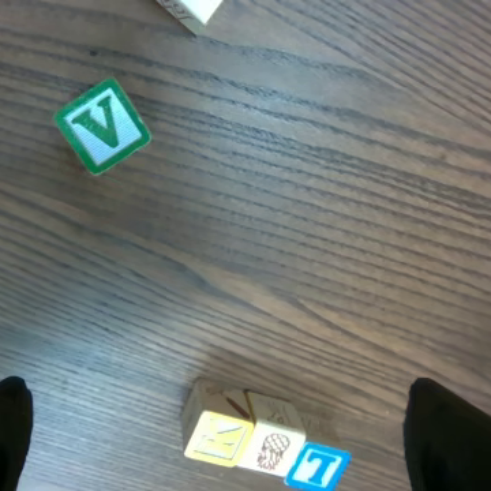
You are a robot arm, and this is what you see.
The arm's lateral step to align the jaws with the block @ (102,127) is 0.04 meters to the left.
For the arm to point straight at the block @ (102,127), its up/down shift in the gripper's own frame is 0.04 meters up.
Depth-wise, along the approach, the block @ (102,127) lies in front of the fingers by 0.11 meters.
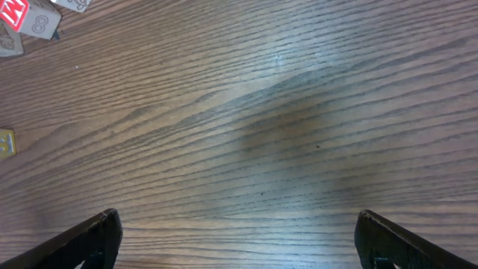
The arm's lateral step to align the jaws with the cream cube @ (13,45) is 0.24 meters to the left.
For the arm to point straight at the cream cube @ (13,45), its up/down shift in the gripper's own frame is 0.05 meters up.
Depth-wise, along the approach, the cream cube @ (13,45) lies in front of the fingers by 0.20 meters.
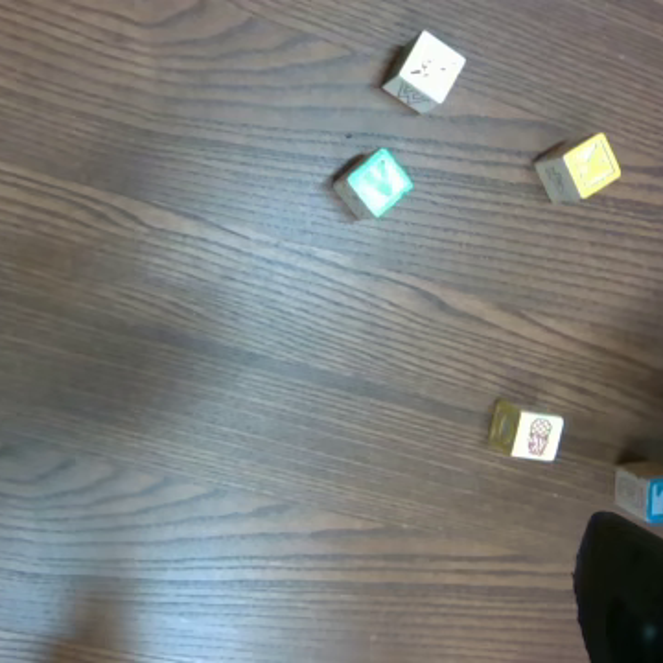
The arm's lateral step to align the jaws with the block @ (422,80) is 0.10 meters to the right.
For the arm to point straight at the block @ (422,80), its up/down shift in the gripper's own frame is 0.05 meters up.
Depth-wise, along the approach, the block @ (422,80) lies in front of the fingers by 0.30 meters.
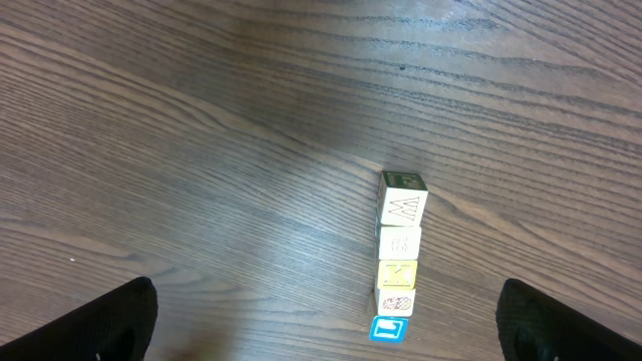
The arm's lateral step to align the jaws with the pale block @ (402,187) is 0.06 meters to the right.
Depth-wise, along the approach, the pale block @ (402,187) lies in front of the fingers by 0.14 meters.
